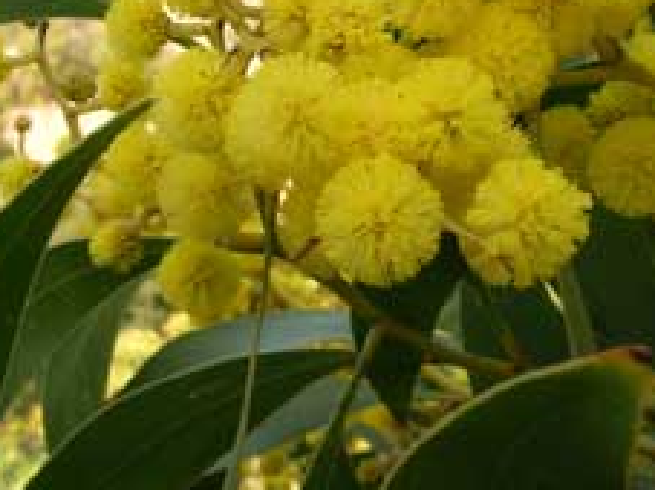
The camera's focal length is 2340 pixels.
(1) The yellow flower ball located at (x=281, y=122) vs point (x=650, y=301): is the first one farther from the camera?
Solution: no
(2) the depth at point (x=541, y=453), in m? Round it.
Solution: 0.17 metres
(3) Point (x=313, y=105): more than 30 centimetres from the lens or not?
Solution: no
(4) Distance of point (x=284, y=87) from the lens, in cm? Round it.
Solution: 19 centimetres
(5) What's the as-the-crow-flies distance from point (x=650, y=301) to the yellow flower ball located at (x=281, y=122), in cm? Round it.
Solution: 7 centimetres
